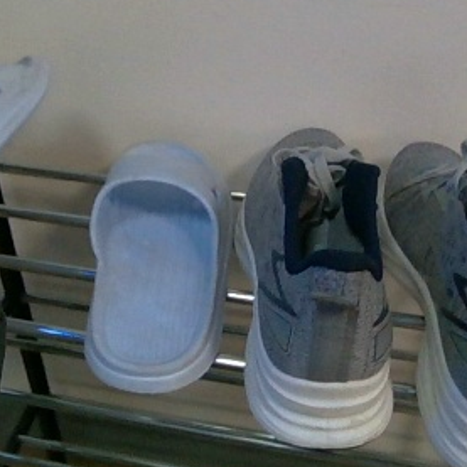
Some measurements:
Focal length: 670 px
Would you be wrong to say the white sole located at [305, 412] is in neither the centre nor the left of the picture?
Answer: no
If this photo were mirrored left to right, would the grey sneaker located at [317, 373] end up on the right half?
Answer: no
